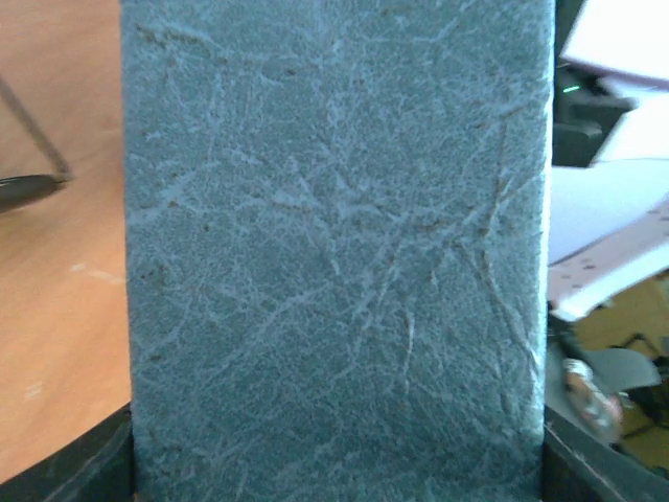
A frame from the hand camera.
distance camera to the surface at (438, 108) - 6 cm
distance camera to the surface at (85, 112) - 37 cm
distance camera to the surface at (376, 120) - 7 cm
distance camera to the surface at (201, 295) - 7 cm
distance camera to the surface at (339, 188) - 7 cm
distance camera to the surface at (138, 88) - 7 cm
